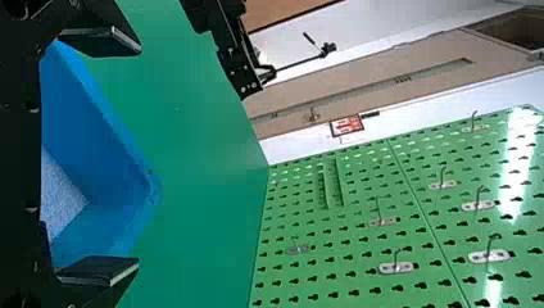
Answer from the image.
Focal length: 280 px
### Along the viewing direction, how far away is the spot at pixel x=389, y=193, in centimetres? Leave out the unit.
87.0

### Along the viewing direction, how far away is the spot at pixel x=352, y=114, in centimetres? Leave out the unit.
160.7

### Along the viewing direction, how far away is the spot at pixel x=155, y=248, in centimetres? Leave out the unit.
46.6

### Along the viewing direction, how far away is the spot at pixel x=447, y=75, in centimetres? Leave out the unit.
162.2

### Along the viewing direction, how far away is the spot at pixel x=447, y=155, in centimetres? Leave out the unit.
91.7

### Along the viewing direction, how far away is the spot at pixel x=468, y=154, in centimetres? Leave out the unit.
88.8

